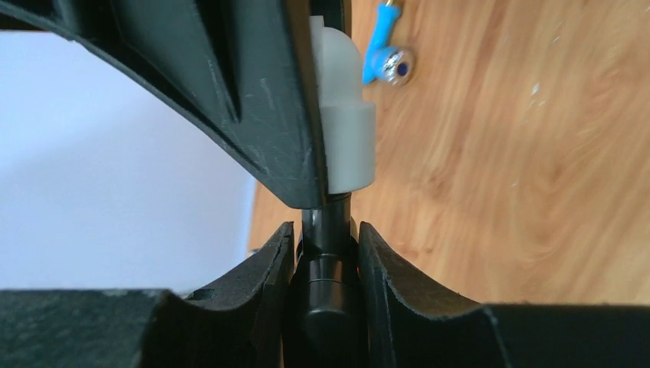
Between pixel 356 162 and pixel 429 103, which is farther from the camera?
pixel 429 103

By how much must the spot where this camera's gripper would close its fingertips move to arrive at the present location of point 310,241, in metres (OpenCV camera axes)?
(-0.006, 0.003, -0.026)

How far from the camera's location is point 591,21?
0.787ft

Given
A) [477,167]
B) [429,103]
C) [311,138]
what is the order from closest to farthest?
[311,138]
[477,167]
[429,103]

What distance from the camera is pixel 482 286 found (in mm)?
313

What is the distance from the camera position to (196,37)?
8.3 cm

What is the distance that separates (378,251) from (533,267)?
0.778 feet

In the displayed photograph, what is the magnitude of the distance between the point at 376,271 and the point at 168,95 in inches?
3.04

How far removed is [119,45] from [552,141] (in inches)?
11.45

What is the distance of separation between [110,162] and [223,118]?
0.600 metres

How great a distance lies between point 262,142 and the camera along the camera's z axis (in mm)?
97

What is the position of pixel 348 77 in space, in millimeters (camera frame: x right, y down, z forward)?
(5, -34, 104)

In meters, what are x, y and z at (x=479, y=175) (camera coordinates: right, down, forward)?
(0.140, -0.011, 0.312)

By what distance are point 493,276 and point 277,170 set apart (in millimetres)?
275

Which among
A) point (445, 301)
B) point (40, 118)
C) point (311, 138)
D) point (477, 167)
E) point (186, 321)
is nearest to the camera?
point (186, 321)

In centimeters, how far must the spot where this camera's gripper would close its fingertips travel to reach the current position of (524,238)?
21.5

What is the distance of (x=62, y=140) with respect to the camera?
0.530 metres

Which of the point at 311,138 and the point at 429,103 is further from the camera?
the point at 429,103

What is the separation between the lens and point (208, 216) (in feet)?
2.366

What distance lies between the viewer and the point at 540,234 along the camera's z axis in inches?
10.67

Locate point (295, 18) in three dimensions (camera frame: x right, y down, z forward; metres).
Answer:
(-0.008, -0.038, 0.075)

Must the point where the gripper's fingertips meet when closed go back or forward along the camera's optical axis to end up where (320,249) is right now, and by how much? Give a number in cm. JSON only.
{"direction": "back", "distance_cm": 2.7}

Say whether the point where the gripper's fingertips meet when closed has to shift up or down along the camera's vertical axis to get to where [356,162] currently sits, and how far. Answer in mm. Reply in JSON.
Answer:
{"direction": "up", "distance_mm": 25}

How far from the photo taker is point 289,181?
10.6cm

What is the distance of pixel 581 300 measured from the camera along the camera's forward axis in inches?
9.84

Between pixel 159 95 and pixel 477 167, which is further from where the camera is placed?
pixel 477 167

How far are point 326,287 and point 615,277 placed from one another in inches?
9.61
